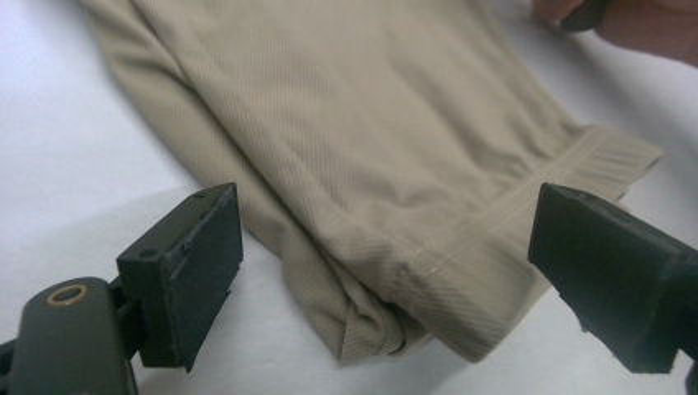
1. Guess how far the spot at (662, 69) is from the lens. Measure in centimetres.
28.4
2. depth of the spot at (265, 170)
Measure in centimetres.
9.6
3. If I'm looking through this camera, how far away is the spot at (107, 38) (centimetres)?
11.5
